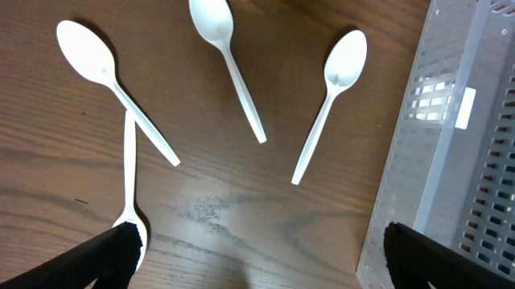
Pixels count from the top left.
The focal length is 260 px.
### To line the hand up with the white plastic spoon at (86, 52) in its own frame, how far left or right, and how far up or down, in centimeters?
left: 16.6 centimeters; up: 4.3 centimeters

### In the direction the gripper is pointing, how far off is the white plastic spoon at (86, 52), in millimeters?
191 millimeters

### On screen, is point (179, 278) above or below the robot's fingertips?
below

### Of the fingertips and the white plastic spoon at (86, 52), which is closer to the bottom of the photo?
the fingertips

